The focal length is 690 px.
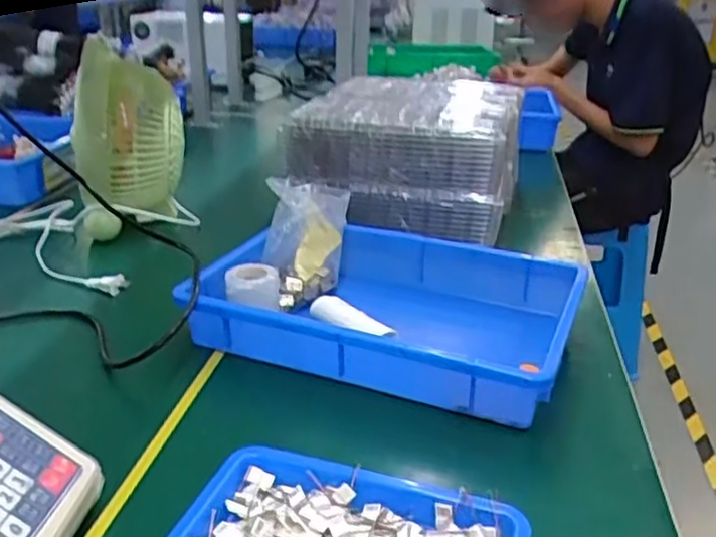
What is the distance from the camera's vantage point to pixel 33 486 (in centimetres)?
44.5

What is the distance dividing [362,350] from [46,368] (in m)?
0.298

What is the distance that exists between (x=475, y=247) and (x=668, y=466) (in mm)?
1374

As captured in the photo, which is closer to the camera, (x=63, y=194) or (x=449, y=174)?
(x=449, y=174)

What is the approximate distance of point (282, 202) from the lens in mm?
733

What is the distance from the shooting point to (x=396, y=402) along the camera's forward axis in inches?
24.32

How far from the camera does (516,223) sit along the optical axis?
1.079m

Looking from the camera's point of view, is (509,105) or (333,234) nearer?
(333,234)

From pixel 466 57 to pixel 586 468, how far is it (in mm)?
1799

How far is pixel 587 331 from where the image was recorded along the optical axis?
0.691m

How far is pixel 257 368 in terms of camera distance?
67.6 cm

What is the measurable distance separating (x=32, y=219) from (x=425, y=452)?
2.211 ft

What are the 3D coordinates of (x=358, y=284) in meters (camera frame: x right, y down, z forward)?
(0.001, 0.019, 0.842)

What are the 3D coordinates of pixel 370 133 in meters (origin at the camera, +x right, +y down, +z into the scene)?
(0.016, -0.176, 0.901)

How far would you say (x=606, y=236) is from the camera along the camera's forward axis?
6.064 feet

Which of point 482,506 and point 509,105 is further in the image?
point 509,105

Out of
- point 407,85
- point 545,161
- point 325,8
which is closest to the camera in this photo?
point 407,85

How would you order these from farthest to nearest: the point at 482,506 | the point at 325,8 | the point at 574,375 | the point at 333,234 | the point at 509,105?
the point at 325,8, the point at 509,105, the point at 333,234, the point at 574,375, the point at 482,506

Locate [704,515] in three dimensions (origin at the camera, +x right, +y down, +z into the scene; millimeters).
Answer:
(864, 616, 1729)

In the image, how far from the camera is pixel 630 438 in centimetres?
57.0

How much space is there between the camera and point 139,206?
3.089 feet

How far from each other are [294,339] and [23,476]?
253 mm

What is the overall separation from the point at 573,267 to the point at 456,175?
0.240 metres
